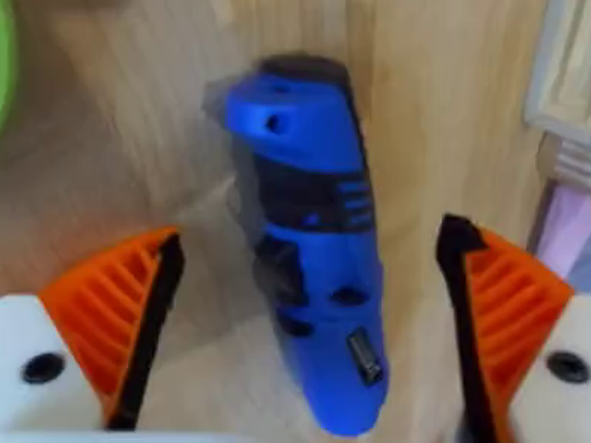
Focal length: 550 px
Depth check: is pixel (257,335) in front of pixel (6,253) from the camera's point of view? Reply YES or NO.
NO
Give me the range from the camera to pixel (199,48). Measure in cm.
That's 17.8 centimeters.
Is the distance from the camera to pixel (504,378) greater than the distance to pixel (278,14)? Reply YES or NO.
NO
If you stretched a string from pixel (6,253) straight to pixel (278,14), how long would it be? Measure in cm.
Best guess: 11.8 centimeters.
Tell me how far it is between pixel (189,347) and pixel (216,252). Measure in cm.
Estimated: 4.7 centimeters.
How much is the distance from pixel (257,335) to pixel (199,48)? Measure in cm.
Roughly 14.1 centimeters.
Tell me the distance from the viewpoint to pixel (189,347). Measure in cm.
I'd estimate 23.9 centimeters.
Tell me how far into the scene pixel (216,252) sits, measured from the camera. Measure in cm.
It's roughly 22.3 centimeters from the lens.
